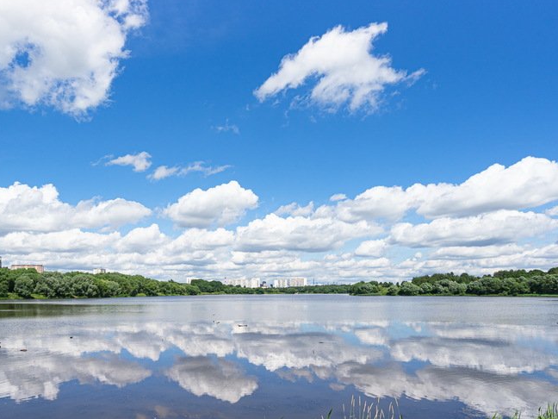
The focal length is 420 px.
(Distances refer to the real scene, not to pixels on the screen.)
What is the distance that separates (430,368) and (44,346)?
2630cm

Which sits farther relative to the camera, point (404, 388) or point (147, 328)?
point (147, 328)

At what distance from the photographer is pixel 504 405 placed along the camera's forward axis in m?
16.9

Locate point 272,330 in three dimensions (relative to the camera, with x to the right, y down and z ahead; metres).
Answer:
(-0.90, 12.49, 43.36)

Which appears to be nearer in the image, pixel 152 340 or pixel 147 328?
pixel 152 340

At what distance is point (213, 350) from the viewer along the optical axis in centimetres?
2963

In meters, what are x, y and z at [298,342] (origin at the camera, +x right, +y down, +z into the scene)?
(1.32, 10.63, 33.87)

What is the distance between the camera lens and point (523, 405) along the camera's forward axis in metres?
17.1

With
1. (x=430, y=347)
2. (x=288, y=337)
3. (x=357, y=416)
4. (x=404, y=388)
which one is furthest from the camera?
(x=288, y=337)

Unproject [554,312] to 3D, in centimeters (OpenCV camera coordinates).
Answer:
(4131, 1594, 7035)

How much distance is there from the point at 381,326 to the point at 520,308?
167ft

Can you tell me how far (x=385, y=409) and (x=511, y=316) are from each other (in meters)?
55.5

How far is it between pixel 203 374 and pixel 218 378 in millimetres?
1160

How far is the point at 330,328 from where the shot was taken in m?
46.1

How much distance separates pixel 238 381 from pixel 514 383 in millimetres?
12552

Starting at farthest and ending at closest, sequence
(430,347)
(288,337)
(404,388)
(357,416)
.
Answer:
(288,337)
(430,347)
(404,388)
(357,416)

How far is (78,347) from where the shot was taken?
2930cm

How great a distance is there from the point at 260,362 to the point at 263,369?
203 cm

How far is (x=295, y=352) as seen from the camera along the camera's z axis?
94.6 feet

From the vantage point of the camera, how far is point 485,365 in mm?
24759

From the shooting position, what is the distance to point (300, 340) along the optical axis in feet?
117

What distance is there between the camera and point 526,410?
53.7 feet

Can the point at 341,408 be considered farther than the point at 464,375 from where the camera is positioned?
No
